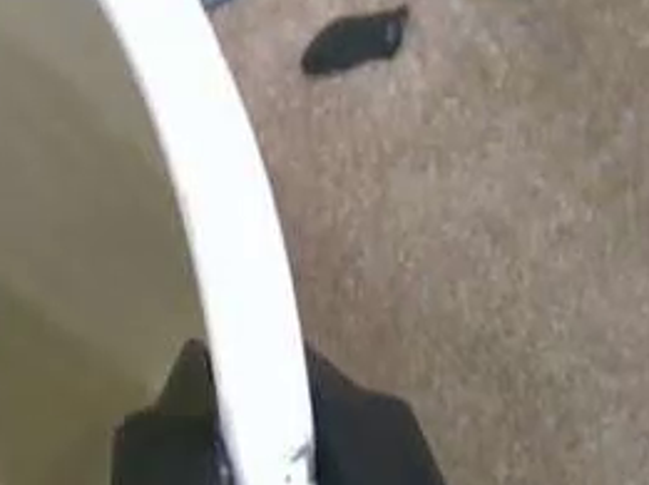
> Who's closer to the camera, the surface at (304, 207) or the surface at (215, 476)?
the surface at (215, 476)
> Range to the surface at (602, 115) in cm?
41.1 cm
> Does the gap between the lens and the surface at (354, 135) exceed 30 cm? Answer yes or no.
yes
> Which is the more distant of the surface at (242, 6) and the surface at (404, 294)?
the surface at (242, 6)
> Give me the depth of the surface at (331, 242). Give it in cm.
41.8 cm
